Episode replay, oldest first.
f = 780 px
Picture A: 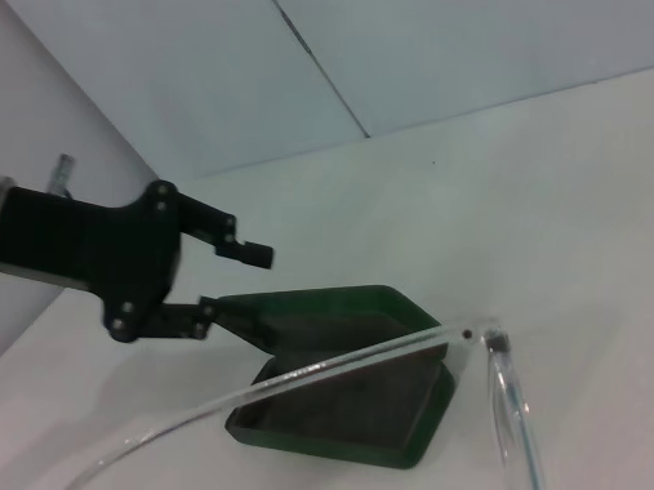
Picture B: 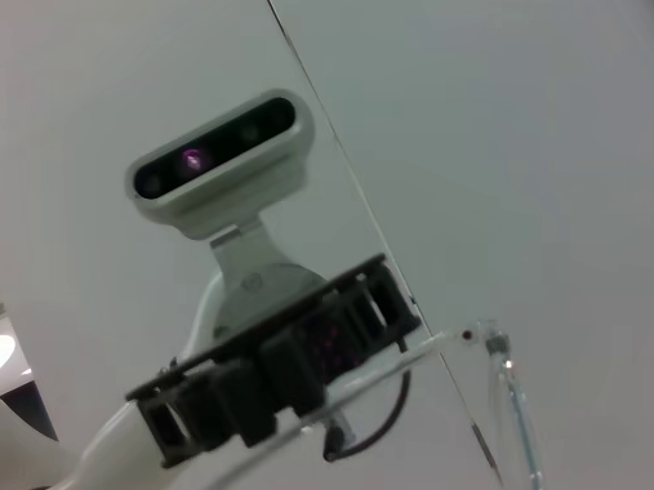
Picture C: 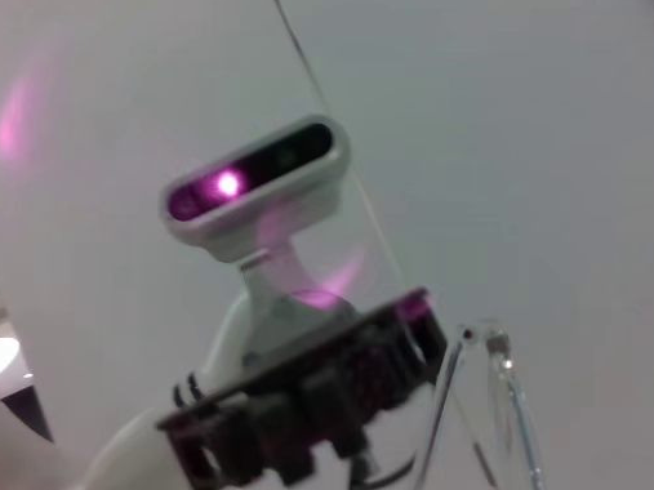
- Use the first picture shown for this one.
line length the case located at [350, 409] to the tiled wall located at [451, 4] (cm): 32.3
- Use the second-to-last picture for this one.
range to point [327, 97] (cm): 83.1
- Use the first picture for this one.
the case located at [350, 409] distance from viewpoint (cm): 48.1
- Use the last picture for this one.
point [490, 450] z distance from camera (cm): 76.6
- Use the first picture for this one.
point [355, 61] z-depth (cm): 69.9
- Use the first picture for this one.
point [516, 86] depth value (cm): 63.3
